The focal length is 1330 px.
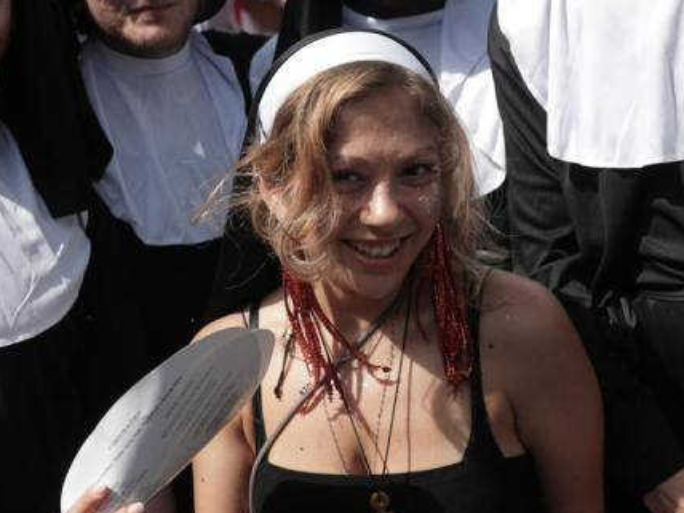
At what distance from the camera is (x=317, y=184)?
6.81 feet

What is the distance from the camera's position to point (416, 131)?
209 centimetres

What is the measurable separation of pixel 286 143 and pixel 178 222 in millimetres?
856

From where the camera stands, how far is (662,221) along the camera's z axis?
7.82ft

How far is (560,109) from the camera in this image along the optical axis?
2462mm

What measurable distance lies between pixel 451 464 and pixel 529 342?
23 centimetres

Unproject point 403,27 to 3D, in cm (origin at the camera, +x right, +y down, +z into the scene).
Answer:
(15, -56, 323)

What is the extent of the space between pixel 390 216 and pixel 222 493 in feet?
1.80

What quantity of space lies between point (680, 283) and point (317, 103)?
774mm

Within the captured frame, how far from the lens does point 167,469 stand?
187cm

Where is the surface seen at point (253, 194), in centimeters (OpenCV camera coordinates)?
(-14, -10, 219)

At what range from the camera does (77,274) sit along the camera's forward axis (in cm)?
238

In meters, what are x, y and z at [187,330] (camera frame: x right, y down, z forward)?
(-0.33, 0.15, 2.88)

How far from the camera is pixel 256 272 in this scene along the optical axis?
2298mm

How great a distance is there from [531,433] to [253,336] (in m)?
0.50

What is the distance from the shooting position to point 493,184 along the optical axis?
284 centimetres

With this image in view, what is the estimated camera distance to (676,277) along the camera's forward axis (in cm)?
238

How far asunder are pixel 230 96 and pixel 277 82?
0.95 m
